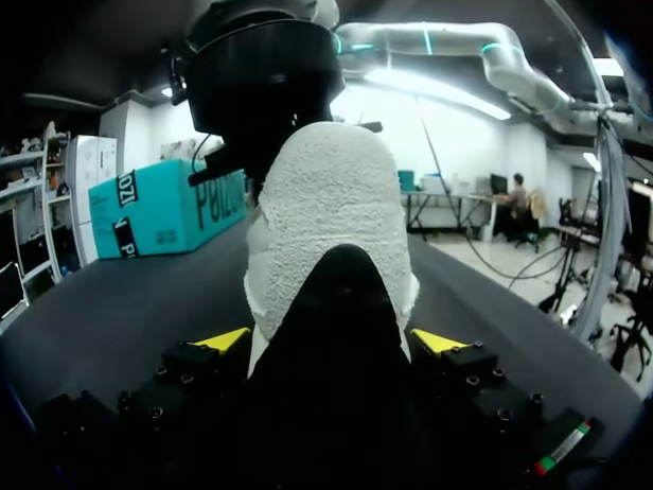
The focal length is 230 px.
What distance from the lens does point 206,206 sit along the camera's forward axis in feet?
1.284

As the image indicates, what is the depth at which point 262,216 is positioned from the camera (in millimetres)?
96

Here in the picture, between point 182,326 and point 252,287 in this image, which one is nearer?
point 252,287

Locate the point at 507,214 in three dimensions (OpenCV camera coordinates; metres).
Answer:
(3.133, -0.552, 2.939)

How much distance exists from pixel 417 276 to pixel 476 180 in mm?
4147

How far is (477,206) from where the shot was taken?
324.5cm

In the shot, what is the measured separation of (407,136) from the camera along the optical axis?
3.015 m

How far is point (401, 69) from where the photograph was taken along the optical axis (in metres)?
2.283

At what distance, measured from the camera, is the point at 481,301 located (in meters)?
0.164

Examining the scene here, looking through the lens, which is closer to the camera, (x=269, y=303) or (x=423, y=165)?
(x=269, y=303)

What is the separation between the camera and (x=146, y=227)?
299 mm

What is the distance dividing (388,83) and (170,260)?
3.741 m

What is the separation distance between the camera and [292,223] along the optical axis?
0.301ft

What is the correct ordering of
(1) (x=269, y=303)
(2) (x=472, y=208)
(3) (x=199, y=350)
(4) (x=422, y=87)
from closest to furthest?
(3) (x=199, y=350) < (1) (x=269, y=303) < (4) (x=422, y=87) < (2) (x=472, y=208)

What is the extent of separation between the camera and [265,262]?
9.4cm

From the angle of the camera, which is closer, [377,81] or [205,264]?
[205,264]

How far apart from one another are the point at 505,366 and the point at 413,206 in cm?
349.7

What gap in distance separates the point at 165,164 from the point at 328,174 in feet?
1.094

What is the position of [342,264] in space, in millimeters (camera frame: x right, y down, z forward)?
(6, 7, 82)

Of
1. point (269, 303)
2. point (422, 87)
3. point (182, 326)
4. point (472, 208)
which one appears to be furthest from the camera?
point (472, 208)

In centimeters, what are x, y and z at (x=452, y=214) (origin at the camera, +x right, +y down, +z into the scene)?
(215.0, -53.1, 339.6)

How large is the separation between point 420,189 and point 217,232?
3.066 metres

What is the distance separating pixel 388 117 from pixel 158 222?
3467mm
